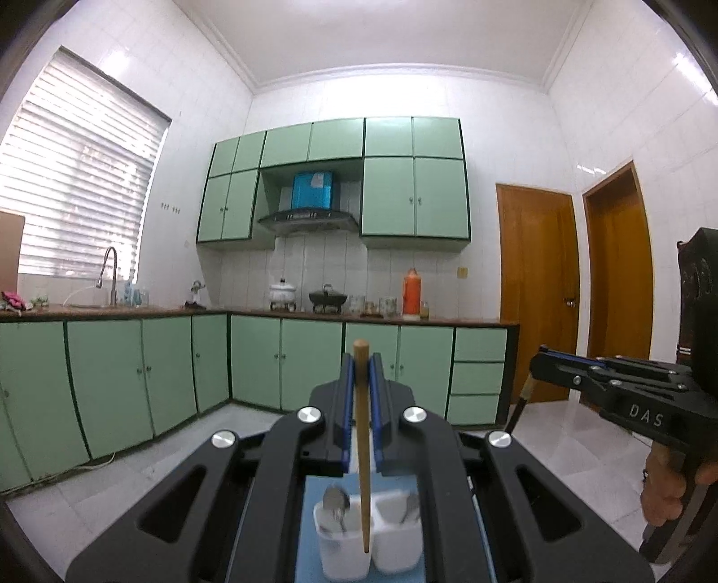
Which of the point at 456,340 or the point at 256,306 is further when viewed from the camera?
the point at 256,306

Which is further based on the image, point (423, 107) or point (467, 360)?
point (423, 107)

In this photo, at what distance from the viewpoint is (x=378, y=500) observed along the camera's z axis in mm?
304

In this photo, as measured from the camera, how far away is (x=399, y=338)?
1.772m

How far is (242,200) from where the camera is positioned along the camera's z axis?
2.126 meters

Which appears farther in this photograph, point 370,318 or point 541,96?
point 541,96

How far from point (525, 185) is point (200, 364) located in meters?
3.137

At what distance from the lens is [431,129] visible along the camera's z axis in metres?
1.860

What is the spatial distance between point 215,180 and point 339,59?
1.979 meters

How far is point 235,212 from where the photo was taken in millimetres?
2133

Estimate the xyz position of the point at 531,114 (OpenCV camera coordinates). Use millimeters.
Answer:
(1893, -2009, 2135)

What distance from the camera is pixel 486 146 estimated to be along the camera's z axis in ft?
7.305

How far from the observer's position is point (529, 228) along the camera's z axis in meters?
2.153

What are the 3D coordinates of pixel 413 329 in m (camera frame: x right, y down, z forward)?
(0.342, 0.222, 1.756)

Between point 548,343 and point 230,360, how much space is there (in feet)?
9.111

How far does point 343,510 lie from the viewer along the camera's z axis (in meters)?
0.282

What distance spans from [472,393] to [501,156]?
217.6cm
